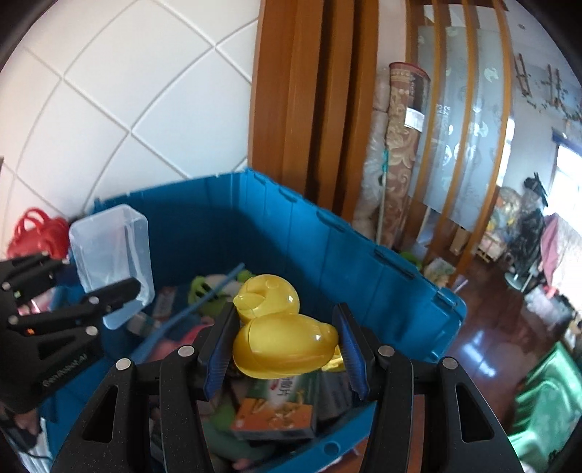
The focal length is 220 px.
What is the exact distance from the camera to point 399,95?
0.733 m

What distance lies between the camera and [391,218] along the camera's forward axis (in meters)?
1.025

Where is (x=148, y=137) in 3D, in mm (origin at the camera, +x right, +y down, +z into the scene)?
(-475, -364, 592)

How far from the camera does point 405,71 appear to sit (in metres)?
0.663

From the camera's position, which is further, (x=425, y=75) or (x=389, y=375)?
(x=425, y=75)

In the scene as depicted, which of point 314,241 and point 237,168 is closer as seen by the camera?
point 314,241

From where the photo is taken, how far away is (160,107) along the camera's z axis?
1.828 ft

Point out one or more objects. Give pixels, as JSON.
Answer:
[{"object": "yellow plastic duck", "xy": [279, 328]}]

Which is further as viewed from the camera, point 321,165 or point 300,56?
point 321,165

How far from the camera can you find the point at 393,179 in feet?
3.027

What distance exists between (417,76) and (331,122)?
532 mm

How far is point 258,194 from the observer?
484 millimetres

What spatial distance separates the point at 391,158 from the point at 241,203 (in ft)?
2.381

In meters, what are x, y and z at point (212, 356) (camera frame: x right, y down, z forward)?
(-0.028, 0.041, 0.072)

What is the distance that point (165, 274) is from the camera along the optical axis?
0.516 m

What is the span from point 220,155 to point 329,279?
638 millimetres

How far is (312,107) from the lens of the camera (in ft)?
2.149

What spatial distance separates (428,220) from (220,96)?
4.214 ft
